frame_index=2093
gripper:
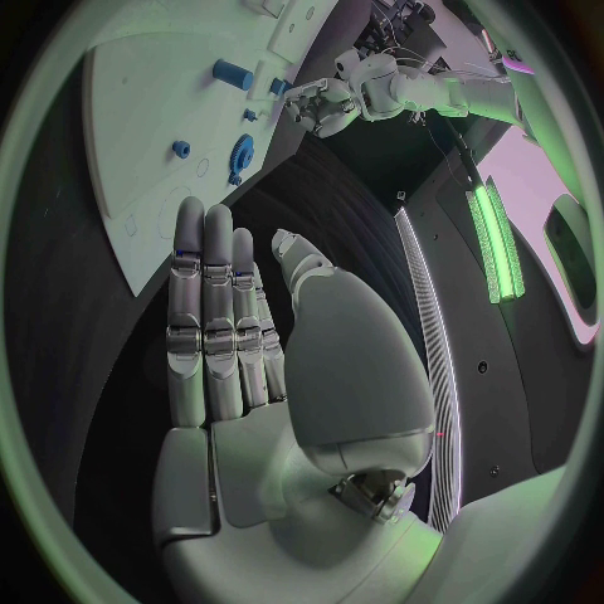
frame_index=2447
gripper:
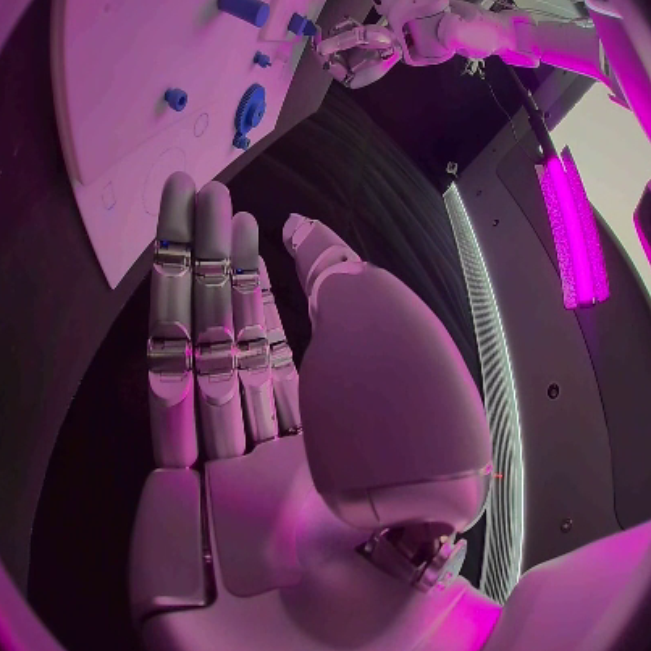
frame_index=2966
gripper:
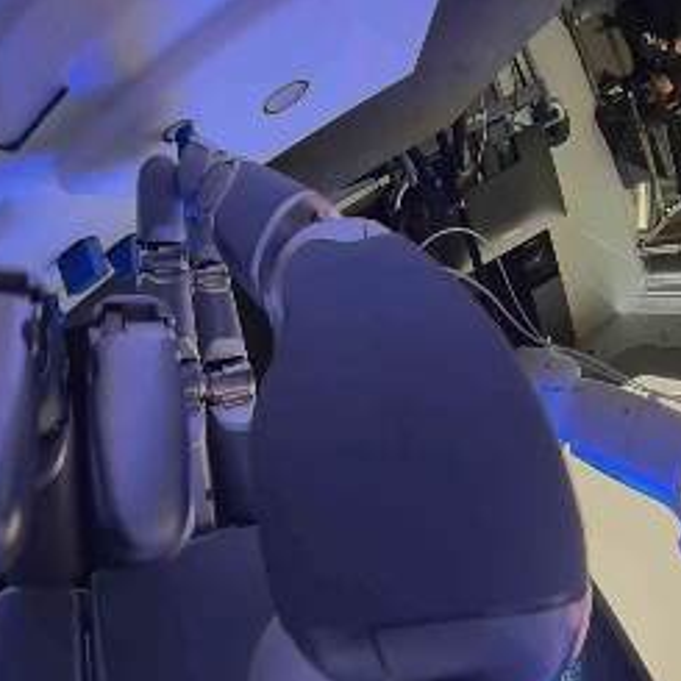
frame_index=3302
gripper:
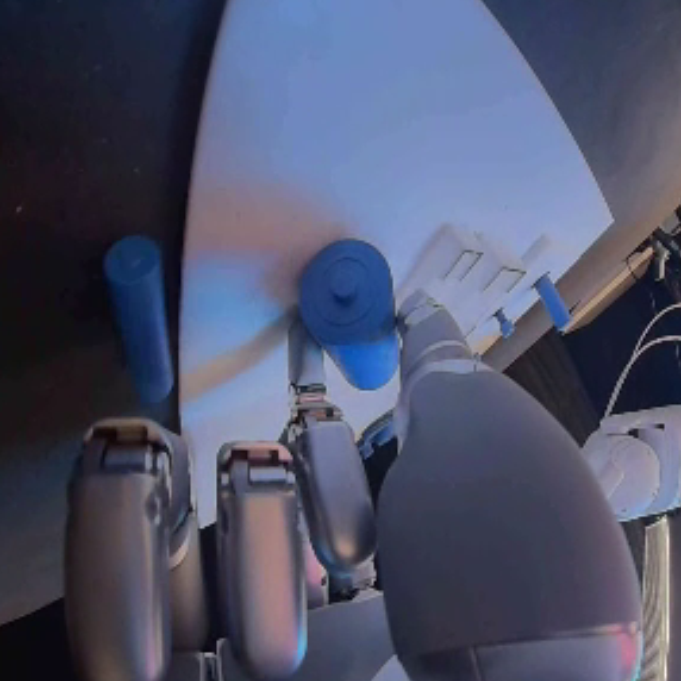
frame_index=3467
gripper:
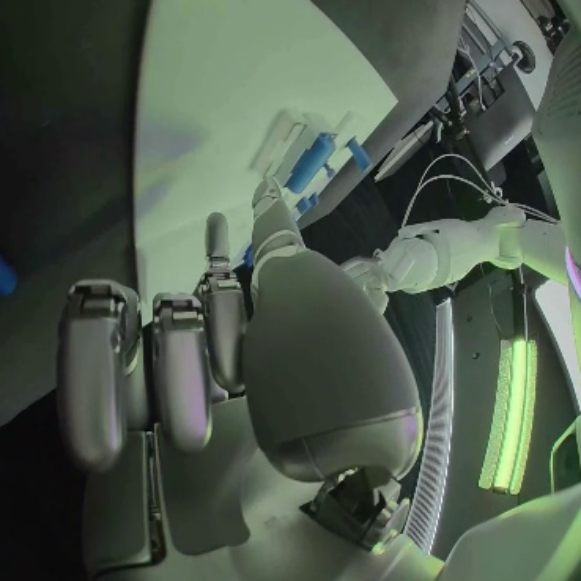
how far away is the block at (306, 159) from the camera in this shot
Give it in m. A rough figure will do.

0.2 m.

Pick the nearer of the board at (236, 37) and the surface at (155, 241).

The board at (236, 37).

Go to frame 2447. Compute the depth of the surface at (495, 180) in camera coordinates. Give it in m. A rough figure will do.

1.8 m.

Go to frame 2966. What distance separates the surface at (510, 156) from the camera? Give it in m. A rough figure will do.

1.4 m.

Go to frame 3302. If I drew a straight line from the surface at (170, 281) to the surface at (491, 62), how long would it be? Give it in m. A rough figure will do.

0.1 m.

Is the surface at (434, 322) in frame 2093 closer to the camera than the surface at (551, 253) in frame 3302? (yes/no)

No.

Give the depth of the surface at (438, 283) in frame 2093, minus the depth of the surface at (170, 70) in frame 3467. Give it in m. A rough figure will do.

1.5 m.

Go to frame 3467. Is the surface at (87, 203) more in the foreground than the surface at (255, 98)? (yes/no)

Yes.

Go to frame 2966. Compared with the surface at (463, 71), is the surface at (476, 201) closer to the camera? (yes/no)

No.

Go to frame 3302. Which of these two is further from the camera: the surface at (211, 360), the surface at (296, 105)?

The surface at (211, 360).

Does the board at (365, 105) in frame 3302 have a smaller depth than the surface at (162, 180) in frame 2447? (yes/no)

Yes.

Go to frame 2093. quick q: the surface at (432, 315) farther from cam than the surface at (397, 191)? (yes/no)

No.

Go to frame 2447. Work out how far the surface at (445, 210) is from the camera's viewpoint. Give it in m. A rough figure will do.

2.3 m.

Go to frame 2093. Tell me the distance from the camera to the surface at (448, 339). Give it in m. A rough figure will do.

1.2 m.

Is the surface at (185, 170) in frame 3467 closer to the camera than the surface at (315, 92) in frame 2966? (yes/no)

Yes.

